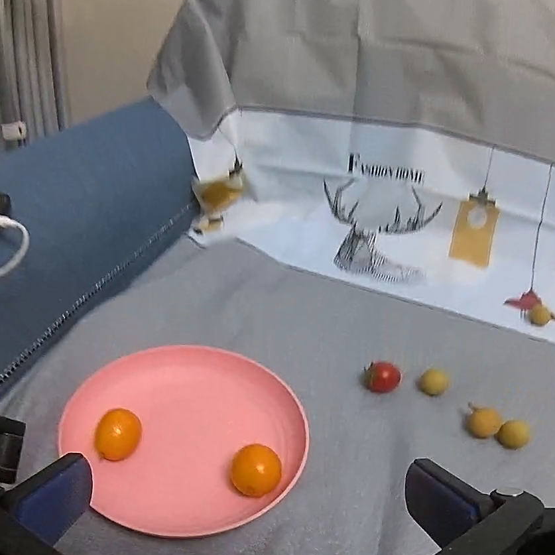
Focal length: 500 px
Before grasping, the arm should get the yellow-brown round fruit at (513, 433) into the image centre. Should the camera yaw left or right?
right
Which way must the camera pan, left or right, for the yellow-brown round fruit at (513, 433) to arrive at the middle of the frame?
right
